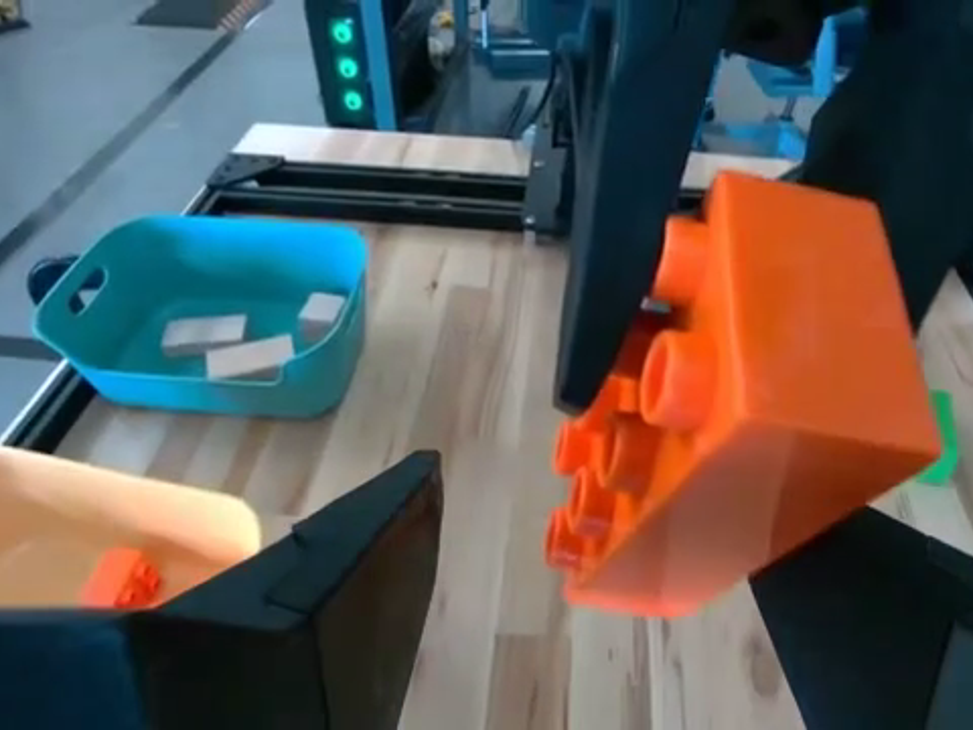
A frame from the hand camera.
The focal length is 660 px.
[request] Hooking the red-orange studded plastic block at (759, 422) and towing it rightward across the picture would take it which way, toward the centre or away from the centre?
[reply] Away from the centre.
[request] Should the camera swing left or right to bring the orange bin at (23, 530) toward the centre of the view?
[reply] Left.
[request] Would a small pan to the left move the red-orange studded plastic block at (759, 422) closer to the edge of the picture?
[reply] Yes.
